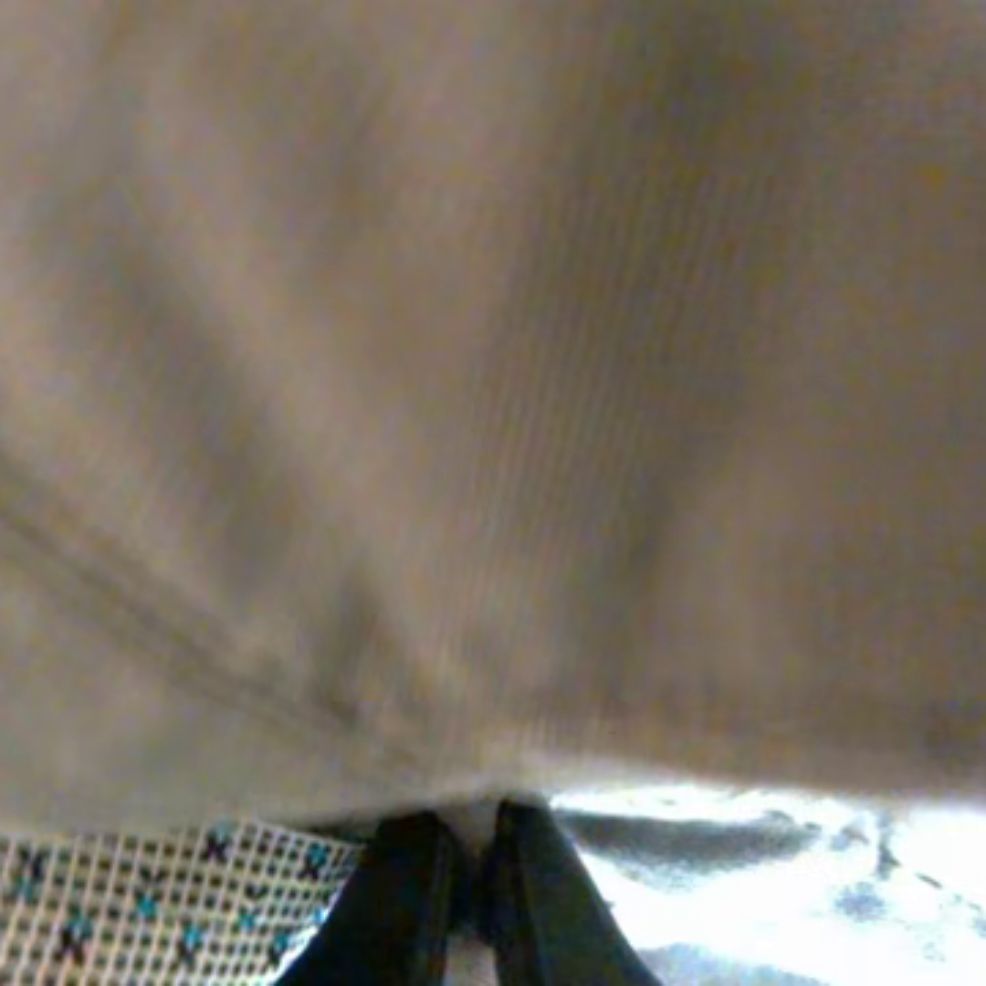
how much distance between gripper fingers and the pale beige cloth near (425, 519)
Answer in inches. ~1.3 inches
